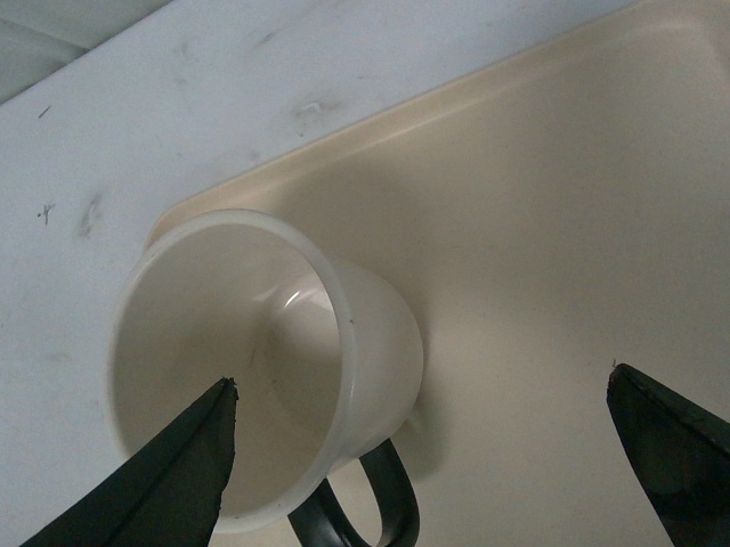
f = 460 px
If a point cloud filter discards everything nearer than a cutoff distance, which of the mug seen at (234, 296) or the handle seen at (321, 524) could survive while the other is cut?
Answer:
The mug
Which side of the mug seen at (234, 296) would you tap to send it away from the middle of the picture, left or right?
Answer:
Right
